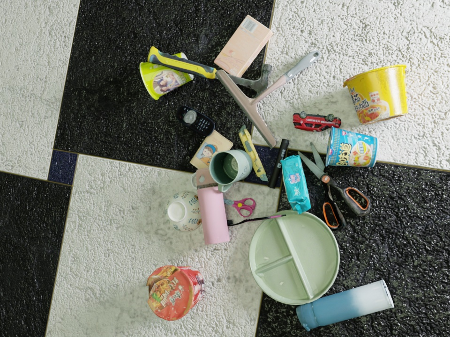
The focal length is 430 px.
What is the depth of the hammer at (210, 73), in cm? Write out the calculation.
Edge pixels: (148, 61), (268, 80)
Real size parallel to the image plane ≈ 32.0 cm
Size in the image = √((268 − 148)² + (80 − 61)²) = 121 px
Depth = focal length × real size / size in the image = 430 × 32.0 / 121 = 113.7 cm
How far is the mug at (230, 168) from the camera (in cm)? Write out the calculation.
Edge pixels: (209, 169), (251, 169)
Real size parallel to the image plane ≈ 11.0 cm
Size in the image = 251 − 209 = 42 px
Depth = focal length × real size / size in the image = 430 × 11.0 / 42 = 112.6 cm
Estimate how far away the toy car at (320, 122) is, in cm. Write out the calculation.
Edge pixels: (293, 120), (341, 124)
Real size parallel to the image plane ≈ 12.0 cm
Size in the image = √((341 − 293)² + (124 − 120)²) = 48 px
Depth = focal length × real size / size in the image = 430 × 12.0 / 48 = 107.5 cm
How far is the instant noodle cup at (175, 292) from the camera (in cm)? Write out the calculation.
Edge pixels: (146, 284), (203, 284)
Real size parallel to the image plane ≈ 14.9 cm
Size in the image = 203 − 146 = 57 px
Depth = focal length × real size / size in the image = 430 × 14.9 / 57 = 112.4 cm
